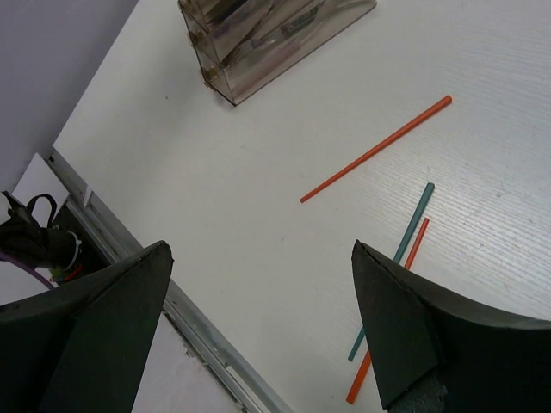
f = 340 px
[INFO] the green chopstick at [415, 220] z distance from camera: 32.5 centimeters
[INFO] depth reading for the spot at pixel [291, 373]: 34.9 centimeters
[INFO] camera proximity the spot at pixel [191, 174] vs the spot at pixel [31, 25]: The spot at pixel [191, 174]
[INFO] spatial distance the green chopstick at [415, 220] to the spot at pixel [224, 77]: 33.1 centimeters
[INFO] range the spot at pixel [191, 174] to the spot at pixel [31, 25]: 45.4 centimeters
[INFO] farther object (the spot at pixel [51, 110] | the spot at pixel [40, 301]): The spot at pixel [51, 110]
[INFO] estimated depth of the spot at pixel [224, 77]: 48.3 centimeters
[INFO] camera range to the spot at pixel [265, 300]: 38.3 centimeters
